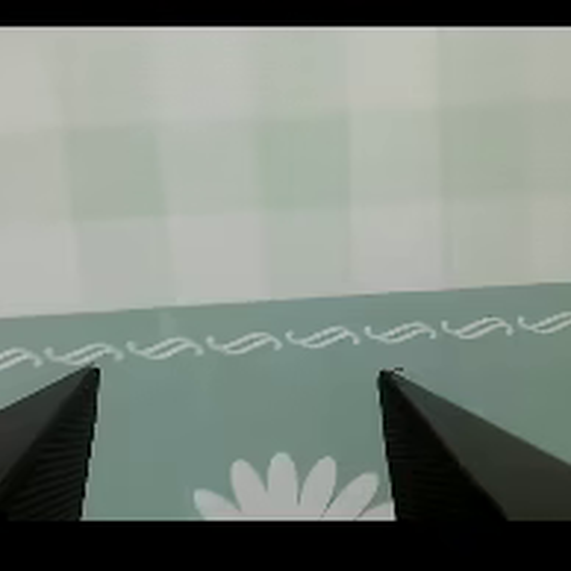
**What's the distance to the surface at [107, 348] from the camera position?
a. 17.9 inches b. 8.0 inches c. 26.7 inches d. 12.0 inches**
d

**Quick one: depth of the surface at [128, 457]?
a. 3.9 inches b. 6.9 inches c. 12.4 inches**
c

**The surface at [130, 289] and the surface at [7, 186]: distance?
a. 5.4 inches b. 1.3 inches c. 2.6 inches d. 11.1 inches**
c

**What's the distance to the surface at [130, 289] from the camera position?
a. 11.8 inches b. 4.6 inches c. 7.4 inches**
a

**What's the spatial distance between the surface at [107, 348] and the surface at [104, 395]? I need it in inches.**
0.8 inches

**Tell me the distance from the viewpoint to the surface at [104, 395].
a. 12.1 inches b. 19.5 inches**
a

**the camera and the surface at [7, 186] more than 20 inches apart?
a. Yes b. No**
b

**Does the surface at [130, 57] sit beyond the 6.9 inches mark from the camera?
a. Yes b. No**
a

